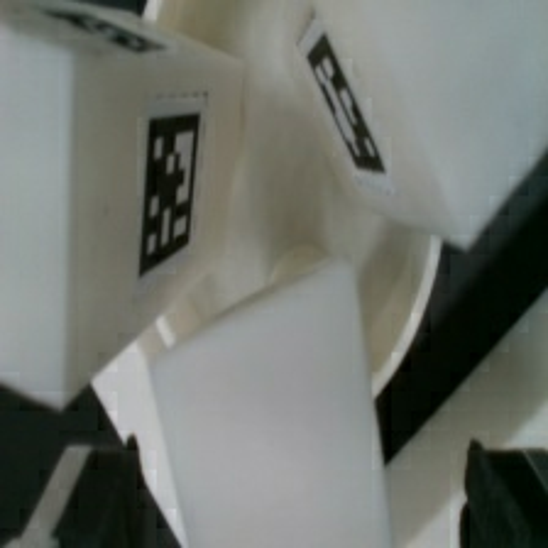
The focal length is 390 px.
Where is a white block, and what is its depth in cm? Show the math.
Location: (270, 422)
Edges: (165, 434), (371, 403)
Size in the image = √((371 − 165)² + (434 − 403)²) = 208 px
Actual size ≈ 3.4 cm
Distance from the camera = focal length × actual size / size in the image = 390 × 3.4 / 208 = 6.4 cm
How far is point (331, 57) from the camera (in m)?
0.076
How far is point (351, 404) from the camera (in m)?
0.061
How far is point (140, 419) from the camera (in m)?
0.140
